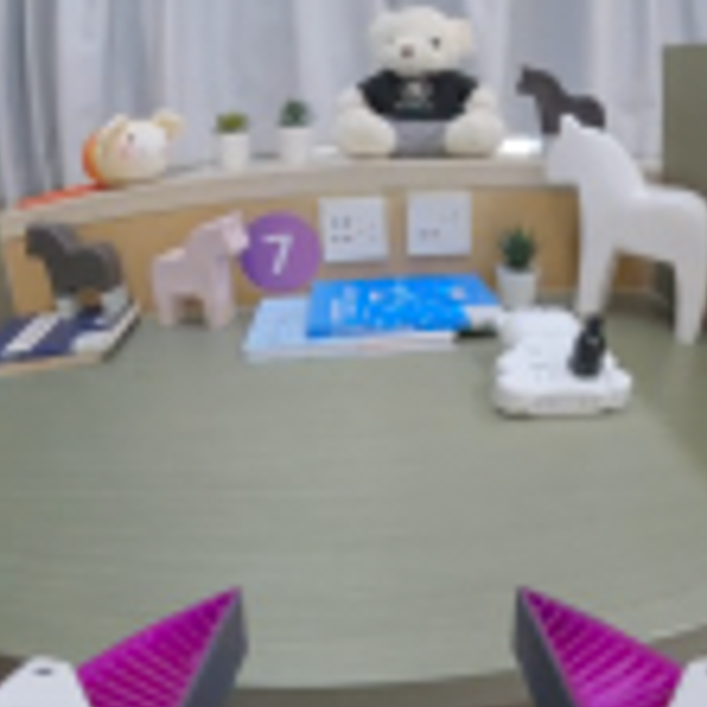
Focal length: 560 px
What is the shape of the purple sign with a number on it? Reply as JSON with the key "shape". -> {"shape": "circle"}
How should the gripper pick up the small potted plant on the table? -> Gently by the pot, keeping it upright.
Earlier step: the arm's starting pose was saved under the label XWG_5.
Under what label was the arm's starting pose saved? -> The starting pose was saved under the label XWG_5.
The white power strip @ 570,385 and the olive-green table mat @ 328,499: which of them is farther from the lens? -> Of the two, the white power strip @ 570,385 and the olive-green table mat @ 328,499, the farther is the white power strip.
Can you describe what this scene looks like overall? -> A green tabletop is mostly clear in the middle, with horse figures, blue books or boxes, a small potted plant and a white cloud-like object towards the back. Behind it, a raised shelf holds a teddy bear, more small plants and other decorations in front of pale curtains. Two gripper fingers with magenta ridged surfaces show at the bottom.
Does the gap between the lens and the purple clock @ 277,251 exceed 0.5 m? Return a boolean. -> True
